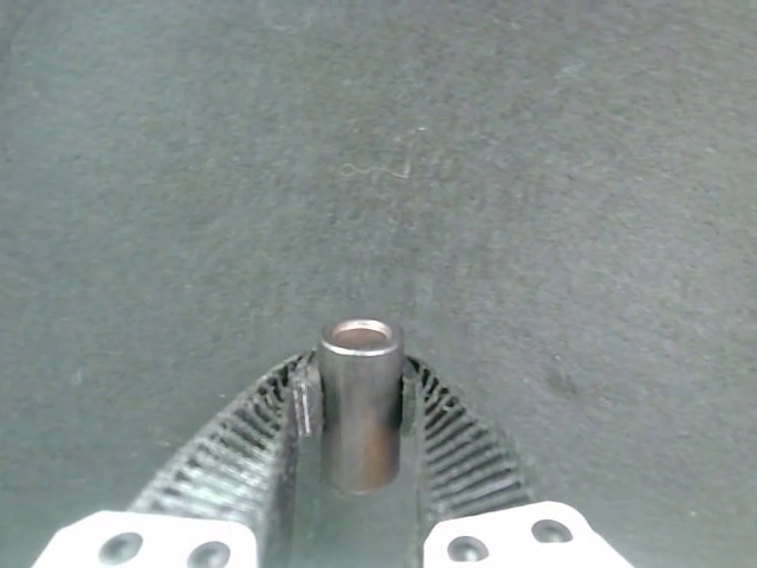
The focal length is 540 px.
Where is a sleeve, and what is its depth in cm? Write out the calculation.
Pixel: (361, 414)
Endpoints: (358, 320), (372, 490)
Apparent size = sqrt((372 - 358)^2 + (490 - 320)^2) = 171 px
True size ≈ 3.9 cm
Depth = focal length * true size / apparent size = 540 * 3.9 / 171 = 12.3 cm
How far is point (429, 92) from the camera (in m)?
0.170
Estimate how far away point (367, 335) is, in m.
0.124
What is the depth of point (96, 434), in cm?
16.1
